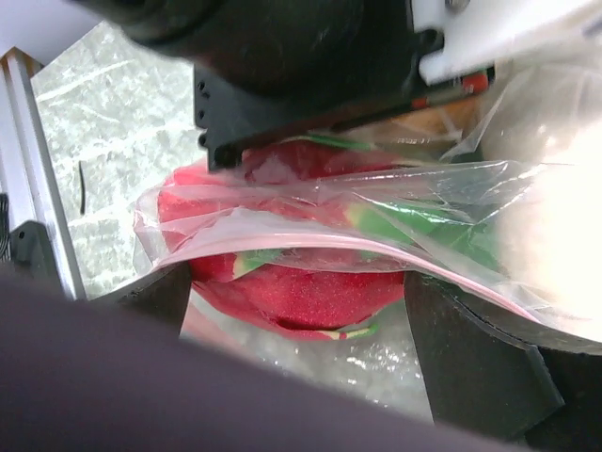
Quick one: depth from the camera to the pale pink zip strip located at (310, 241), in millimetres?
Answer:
118 mm
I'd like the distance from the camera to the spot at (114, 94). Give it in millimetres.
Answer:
311 mm
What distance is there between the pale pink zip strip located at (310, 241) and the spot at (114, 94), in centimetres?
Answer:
28.0 cm
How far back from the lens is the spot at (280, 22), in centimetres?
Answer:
7.9 cm
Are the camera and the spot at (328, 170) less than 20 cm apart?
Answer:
yes
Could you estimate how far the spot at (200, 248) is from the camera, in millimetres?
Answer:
121 mm
